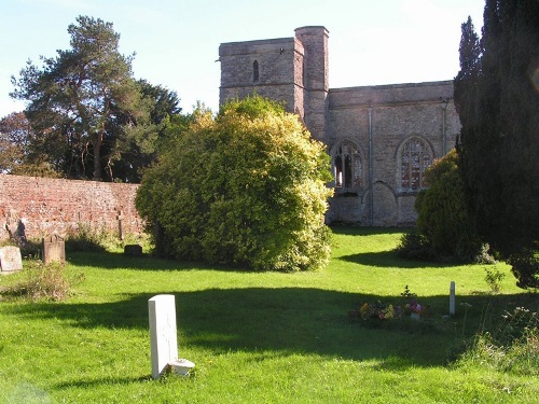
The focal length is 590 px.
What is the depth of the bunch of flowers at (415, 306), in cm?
918.0
